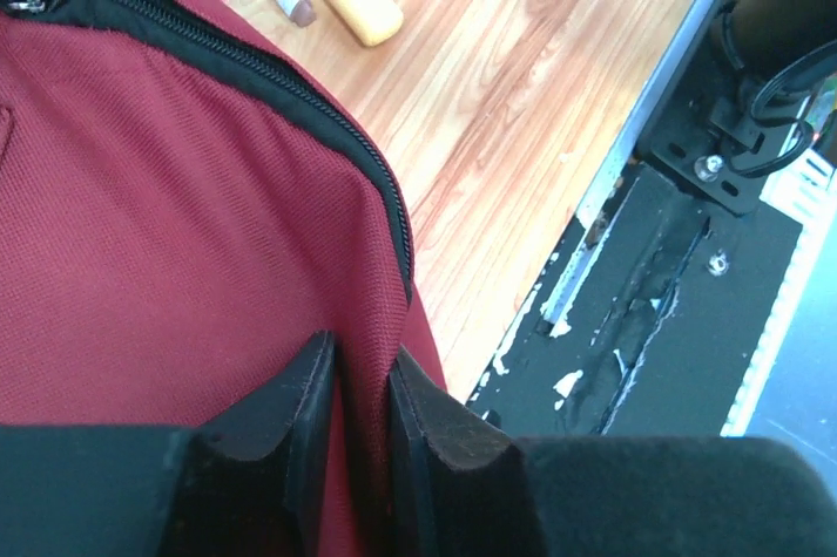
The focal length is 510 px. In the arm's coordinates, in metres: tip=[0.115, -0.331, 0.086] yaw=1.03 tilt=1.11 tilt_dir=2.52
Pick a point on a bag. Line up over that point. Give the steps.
Bag: at (132, 214)
Spot straight below the gripper: (357, 349)
Offset right in the image ≈ -0.070 m
Offset up in the image ≈ 0.039 m
Image right, in the arm's axes = (cos(yaw), sin(yaw)) = (cos(1.03), sin(1.03)) = (0.515, 0.857)
Image up, in the arm's axes = (-sin(yaw), cos(yaw)) = (-0.857, 0.515)
Move = offset right × image right + offset up × image up = -0.070 × (0.515, 0.857) + 0.039 × (-0.857, 0.515) = (-0.069, -0.040) m
New position = tip + move = (0.115, -0.331) + (-0.069, -0.040) = (0.046, -0.371) m
Length of the move = √((-0.069)² + (-0.040)²) = 0.080 m
Already lined up (within 0.02 m)? 0.080 ≥ 0.02, so no
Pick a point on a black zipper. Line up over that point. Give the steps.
Black zipper: at (190, 28)
Spot straight below the gripper: (357, 349)
Offset right in the image ≈ -0.055 m
Offset up in the image ≈ 0.091 m
Image right, in the arm's axes = (cos(yaw), sin(yaw)) = (cos(1.03), sin(1.03)) = (0.515, 0.857)
Image up, in the arm's axes = (-sin(yaw), cos(yaw)) = (-0.857, 0.515)
Move = offset right × image right + offset up × image up = -0.055 × (0.515, 0.857) + 0.091 × (-0.857, 0.515) = (-0.106, 0.000) m
New position = tip + move = (0.115, -0.331) + (-0.106, 0.000) = (0.009, -0.331) m
Length of the move = √((-0.106)² + 0.000²) = 0.106 m
Already lined up (within 0.02 m)? 0.106 ≥ 0.02, so no
